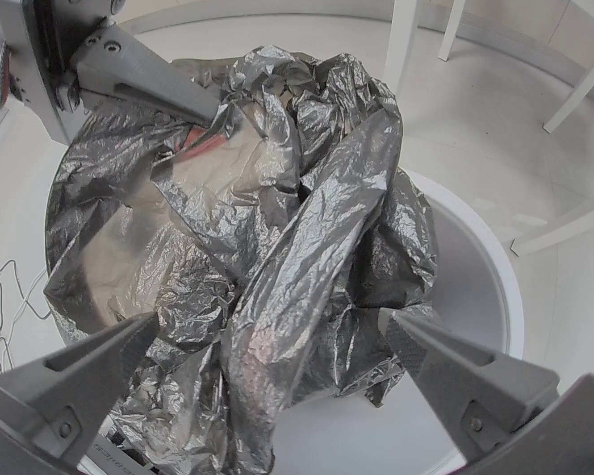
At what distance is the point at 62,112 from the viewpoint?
64 millimetres

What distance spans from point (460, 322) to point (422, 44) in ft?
2.315

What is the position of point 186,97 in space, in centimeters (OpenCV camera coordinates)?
(-4.8, -6.1, 8.2)

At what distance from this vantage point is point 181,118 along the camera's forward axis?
90 mm

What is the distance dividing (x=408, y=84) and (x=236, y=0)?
648 millimetres

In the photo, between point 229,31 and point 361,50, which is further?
point 229,31

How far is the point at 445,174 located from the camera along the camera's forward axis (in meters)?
0.388

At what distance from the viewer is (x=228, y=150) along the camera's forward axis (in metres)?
0.105

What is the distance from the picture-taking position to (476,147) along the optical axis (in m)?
0.393

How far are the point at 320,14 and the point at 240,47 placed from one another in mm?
301

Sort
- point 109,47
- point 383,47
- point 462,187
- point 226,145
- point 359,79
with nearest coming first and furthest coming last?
point 109,47
point 226,145
point 359,79
point 462,187
point 383,47

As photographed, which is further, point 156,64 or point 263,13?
point 263,13

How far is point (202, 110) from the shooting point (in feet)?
0.298

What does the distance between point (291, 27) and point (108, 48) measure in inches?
29.60

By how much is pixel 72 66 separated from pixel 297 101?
119mm

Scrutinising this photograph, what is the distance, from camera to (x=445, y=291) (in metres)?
0.176

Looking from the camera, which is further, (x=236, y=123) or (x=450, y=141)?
(x=450, y=141)

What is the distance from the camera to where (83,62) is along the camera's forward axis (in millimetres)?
49

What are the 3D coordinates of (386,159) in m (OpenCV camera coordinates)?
(0.040, -0.033, 0.095)

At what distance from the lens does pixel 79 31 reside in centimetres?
4.3

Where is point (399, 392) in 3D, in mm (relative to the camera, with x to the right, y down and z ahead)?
(99, 147, 194)

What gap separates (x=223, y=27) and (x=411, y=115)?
0.712 m

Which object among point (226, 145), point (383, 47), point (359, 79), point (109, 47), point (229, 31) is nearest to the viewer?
point (109, 47)
